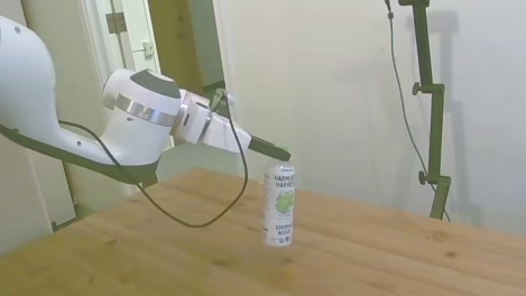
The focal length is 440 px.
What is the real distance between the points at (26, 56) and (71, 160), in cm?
17.0
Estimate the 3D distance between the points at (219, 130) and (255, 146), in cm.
10.6
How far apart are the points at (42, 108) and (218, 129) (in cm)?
27.9
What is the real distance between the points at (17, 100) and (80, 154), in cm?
13.0
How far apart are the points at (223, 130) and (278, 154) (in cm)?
14.8
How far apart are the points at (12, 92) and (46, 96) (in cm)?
4.2
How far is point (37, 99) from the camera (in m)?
0.53
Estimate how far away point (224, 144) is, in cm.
73.7
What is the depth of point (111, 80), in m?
0.75
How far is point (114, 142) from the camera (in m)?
0.68
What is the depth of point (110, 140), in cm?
67.9
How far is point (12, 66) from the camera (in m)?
0.49
